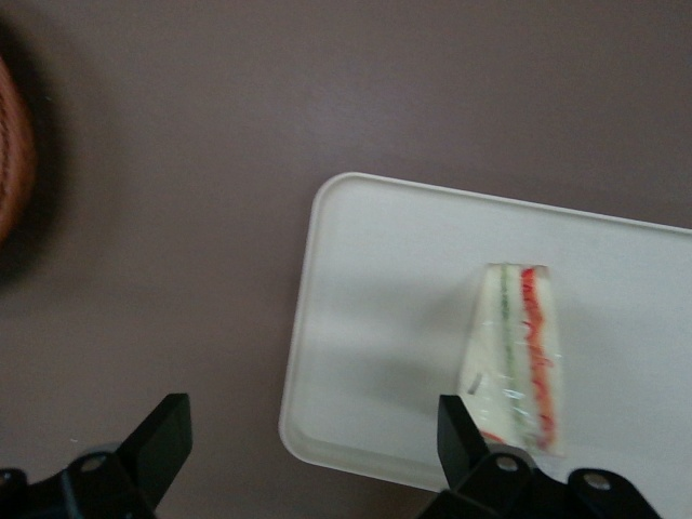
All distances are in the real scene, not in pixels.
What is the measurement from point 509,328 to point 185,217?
0.29 m

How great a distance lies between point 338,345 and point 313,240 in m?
0.10

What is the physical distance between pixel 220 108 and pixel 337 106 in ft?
0.34

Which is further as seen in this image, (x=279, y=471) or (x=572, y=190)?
(x=279, y=471)

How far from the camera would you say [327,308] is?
37.2cm

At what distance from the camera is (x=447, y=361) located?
36.6 cm

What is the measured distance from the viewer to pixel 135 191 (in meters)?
0.38

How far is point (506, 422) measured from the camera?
337 mm

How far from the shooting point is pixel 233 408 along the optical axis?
15.72 inches

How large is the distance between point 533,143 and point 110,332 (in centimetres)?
41.7

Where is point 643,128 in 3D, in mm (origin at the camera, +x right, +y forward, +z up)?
(228, 323, 106)

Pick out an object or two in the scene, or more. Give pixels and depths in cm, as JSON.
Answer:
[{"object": "sandwich", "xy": [514, 353], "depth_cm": 33.3}]

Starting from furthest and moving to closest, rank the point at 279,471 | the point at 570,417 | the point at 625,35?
the point at 279,471, the point at 570,417, the point at 625,35

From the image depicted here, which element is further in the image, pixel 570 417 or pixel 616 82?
pixel 570 417

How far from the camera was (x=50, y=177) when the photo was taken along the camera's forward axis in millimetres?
384

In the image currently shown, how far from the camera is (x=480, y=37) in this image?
0.33 m

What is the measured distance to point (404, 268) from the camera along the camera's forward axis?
35.9 centimetres

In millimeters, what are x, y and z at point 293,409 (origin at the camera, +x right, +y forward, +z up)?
(-52, 390, -134)
